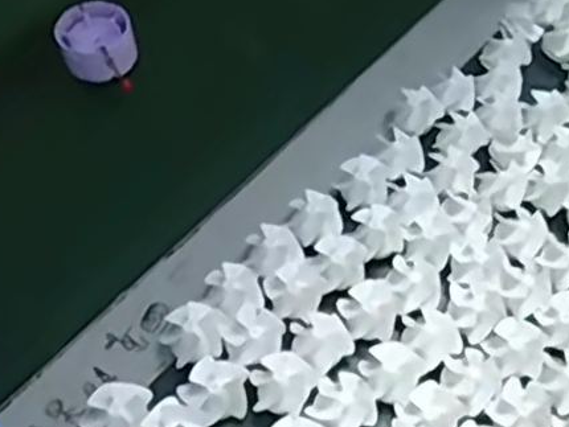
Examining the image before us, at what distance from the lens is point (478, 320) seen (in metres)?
0.431

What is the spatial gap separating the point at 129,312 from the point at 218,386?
73mm

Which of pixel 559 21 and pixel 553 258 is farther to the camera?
pixel 559 21

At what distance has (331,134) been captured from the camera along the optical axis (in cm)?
52.9

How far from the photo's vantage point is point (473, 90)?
0.522 m

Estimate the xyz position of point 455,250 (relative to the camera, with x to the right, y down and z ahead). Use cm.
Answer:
(9.6, 2.1, 45.8)

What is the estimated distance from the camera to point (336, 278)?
452mm

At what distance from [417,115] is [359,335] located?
0.149 m

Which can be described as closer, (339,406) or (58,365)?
(339,406)

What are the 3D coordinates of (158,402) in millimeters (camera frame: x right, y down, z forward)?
(-62, 94, 425)

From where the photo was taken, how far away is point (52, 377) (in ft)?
1.466

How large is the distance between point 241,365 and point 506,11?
30.5cm

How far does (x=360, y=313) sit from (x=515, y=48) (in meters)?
0.222

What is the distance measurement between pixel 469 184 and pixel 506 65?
100 millimetres

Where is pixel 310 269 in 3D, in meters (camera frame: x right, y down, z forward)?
(0.014, 0.030, 0.457)

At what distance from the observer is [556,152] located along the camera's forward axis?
0.493 meters

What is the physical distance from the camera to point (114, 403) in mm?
416

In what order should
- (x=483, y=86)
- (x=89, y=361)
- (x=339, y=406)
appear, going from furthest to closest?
(x=483, y=86) → (x=89, y=361) → (x=339, y=406)

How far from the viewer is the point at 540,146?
49.8cm

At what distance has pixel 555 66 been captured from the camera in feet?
1.798

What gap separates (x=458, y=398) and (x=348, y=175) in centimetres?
14.7

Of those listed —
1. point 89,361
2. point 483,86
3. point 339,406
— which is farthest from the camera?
point 483,86

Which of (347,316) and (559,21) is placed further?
(559,21)
